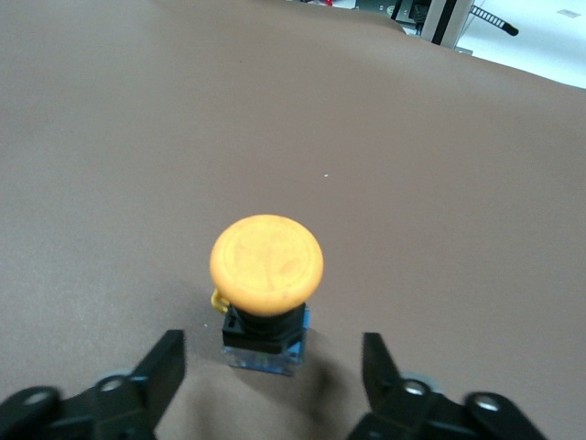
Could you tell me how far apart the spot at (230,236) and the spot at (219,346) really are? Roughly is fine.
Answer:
8 cm.
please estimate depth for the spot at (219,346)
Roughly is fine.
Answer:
17 cm.
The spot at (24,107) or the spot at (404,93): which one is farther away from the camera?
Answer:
The spot at (404,93).
